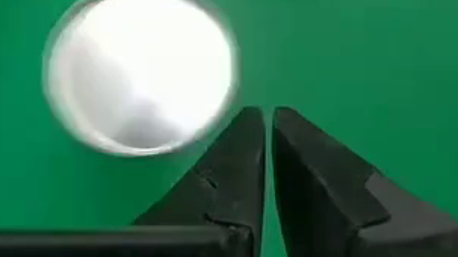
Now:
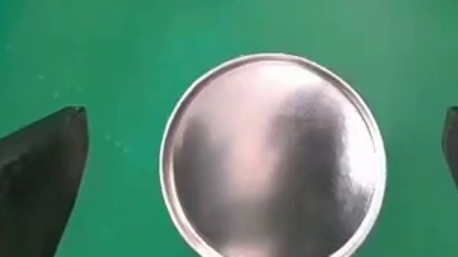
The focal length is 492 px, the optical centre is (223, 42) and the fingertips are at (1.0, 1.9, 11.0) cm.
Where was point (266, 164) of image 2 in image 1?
[142, 63]
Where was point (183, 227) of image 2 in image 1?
[73, 112]
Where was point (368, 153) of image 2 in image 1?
[219, 52]
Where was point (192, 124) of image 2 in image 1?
[84, 31]
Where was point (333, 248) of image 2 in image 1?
[189, 127]
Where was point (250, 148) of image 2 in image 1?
[129, 51]
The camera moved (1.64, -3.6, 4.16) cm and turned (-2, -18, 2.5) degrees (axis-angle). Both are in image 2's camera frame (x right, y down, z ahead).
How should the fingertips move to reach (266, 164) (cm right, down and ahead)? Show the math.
Match in image 1: (142, 63)
Lens distortion: small
Corrected for the turn = (142, 63) rotated by (2, 18, -2.5) degrees = (298, 46)
Parallax in y = 46 − 164 = -118 px
Pixels from centre = 46 − 42 = 4 px
Depth = (focal length × move down − pixels from centre × move ahead) ÷ parallax = (492 × (-3.6) − 4 × 4.16) ÷ (-118) = (-1771.2 − 16.64) ÷ (-118) = -1787.84 ÷ (-118) = 15.2 cm
Right of the camera = (x − centre x) × depth ÷ focal length = (266 − 223) × 15.2 ÷ 492 = 1.3 cm
Down from the camera = (y − centre y) × depth ÷ focal length = (164 − 42) × 15.2 ÷ 492 = 3.8 cm
Offset = (right, down, depth) − fingertips = (1.3, 3.8, 15.2) − (1.0, 1.9, 11.0) = (0.3, 1.9, 4.2) cm
Between the fingers? no
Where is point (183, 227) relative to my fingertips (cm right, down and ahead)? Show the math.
Match in image 1: (73, 112)
Lens distortion: small
Corrected for the turn = (73, 112) rotated by (2, 18, -2.5) degrees = (235, 95)
Parallax in y = 95 − 227 = -132 px
Pixels from centre = 95 − 42 = 53 px
Depth = (focal length × move down − pixels from centre × move ahead) ÷ parallax = (492 × (-3.6) − 53 × 4.16) ÷ (-132) = (-1771.2 − 220.48) ÷ (-132) = -1991.68 ÷ (-132) = 15.1 cm
Right of the camera = (x − centre x) × depth ÷ focal length = (183 − 223) × 15.1 ÷ 492 = -1.2 cm
Down from the camera = (y − centre y) × depth ÷ focal length = (227 − 42) × 15.1 ÷ 492 = 5.7 cm
Offset = (right, down, depth) − fingertips = (-1.2, 5.7, 15.1) − (1.0, 1.9, 11.0) = (-2.2, 3.8, 4.1) cm
Between the fingers? no
